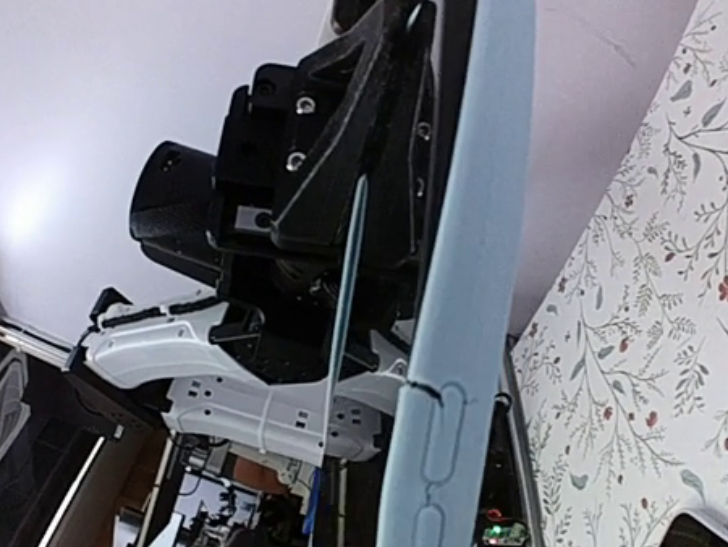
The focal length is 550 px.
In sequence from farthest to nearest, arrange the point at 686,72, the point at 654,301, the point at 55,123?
the point at 55,123
the point at 686,72
the point at 654,301

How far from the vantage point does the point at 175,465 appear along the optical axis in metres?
0.941

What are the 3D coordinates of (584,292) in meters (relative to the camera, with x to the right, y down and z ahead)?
(0.216, 0.018, 0.511)

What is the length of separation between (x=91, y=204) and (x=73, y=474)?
16.237 feet

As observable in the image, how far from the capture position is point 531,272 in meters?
0.662

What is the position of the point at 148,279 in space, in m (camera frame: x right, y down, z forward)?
(-0.290, 0.008, 0.705)

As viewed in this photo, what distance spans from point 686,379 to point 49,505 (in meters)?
5.336

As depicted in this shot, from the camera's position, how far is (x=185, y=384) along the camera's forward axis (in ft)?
1.594

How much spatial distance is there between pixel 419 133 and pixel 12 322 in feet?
2.854

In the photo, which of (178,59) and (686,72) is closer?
(686,72)

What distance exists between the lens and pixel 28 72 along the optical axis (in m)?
0.564

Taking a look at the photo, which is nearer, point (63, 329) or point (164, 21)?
point (164, 21)

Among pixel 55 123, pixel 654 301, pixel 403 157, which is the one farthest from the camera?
pixel 55 123

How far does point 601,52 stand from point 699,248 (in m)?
0.274

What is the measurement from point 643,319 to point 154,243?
0.357m

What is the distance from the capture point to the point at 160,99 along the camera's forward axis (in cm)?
58.1

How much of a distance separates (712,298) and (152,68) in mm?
585

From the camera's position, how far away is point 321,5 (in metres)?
0.521

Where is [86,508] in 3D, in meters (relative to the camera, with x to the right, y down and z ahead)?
(-2.563, 2.220, 4.393)

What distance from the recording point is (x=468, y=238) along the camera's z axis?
64 millimetres

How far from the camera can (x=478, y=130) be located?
0.066 m

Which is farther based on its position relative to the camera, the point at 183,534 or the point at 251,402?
the point at 183,534

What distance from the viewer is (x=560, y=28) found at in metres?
0.516
